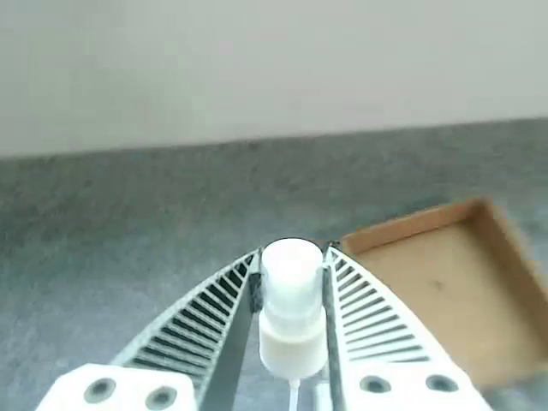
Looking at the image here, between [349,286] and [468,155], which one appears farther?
[468,155]

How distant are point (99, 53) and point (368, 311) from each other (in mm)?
359

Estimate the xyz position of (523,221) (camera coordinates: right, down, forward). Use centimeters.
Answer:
(25.8, 1.8, 40.0)

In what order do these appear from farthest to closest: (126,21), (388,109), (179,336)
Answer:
(388,109) → (126,21) → (179,336)

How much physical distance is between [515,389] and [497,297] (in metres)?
0.079

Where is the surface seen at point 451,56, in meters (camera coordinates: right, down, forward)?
(0.174, -0.144, 0.380)

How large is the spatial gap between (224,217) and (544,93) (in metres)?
0.379

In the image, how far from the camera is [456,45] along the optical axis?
14.54 inches

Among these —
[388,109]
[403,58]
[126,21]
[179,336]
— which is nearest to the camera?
[179,336]

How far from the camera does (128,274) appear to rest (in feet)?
1.308

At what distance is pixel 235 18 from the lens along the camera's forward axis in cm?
33.5

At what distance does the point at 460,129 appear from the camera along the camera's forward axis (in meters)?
0.459

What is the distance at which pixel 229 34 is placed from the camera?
1.141ft

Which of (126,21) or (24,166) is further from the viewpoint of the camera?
(24,166)

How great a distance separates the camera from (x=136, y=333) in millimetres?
369

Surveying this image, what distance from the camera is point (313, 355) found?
143 millimetres

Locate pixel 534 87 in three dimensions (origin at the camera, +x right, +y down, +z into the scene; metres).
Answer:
(0.283, -0.126, 0.419)

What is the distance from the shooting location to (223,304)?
10.7cm

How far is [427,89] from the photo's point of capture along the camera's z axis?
0.415m

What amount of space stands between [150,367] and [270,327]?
59 mm

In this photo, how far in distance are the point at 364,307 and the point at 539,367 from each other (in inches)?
13.00

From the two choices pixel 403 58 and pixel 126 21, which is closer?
pixel 126 21

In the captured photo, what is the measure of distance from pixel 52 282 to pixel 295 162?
28.9 centimetres
